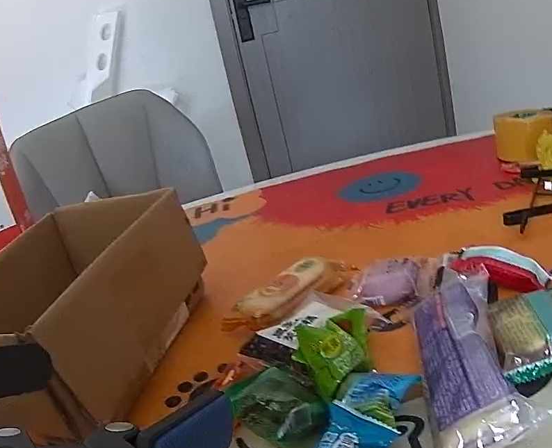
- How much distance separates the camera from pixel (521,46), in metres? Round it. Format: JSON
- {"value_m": 1.29}
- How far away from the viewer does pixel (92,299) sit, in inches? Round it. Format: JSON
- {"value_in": 12}
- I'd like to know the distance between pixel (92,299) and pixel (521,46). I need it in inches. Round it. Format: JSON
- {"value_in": 54}
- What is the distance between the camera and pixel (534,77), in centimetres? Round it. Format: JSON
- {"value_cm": 125}
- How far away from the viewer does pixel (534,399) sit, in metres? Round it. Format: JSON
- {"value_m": 0.24}
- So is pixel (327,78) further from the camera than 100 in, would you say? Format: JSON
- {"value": false}
